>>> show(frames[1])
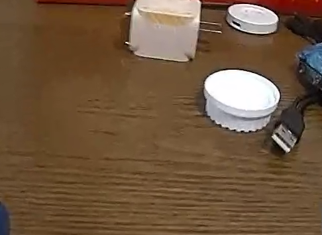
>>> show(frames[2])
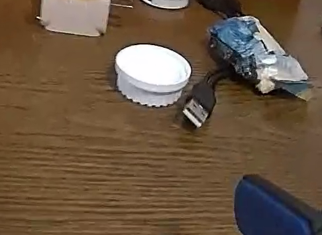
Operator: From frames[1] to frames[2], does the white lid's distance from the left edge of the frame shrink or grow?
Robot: Shrink.
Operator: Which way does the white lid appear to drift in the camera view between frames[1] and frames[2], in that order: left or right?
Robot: Left.
